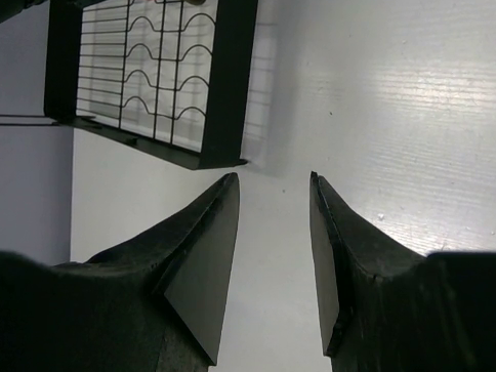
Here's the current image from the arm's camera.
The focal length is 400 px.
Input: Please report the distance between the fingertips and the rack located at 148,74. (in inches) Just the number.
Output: 17.1
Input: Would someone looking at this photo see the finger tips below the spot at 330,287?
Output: no
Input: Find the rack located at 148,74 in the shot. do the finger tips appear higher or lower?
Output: lower
